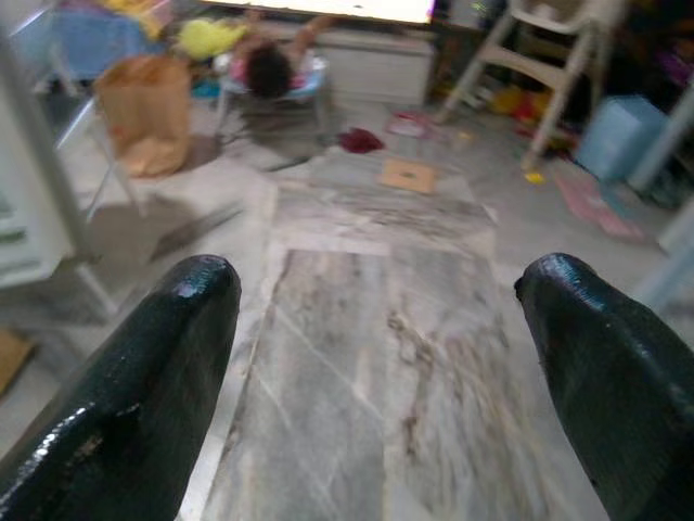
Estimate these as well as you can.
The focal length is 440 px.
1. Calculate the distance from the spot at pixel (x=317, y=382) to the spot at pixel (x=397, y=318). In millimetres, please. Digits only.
290
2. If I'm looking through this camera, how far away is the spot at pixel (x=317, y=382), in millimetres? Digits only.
1000
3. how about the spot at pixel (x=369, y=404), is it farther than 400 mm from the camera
yes
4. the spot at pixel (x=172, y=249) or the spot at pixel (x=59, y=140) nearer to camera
spot at pixel (x=59, y=140)
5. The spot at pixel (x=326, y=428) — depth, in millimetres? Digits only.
924
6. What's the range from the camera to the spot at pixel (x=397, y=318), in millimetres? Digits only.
1169
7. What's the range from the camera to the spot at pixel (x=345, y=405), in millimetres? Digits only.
967
